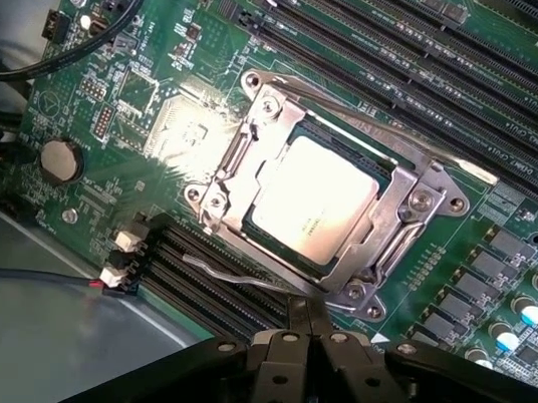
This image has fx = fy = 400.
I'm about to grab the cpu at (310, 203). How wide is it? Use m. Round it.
0.04 m

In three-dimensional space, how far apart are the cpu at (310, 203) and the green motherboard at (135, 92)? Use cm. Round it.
9 cm

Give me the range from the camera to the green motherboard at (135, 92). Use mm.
176 mm

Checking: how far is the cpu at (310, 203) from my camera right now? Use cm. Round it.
16 cm

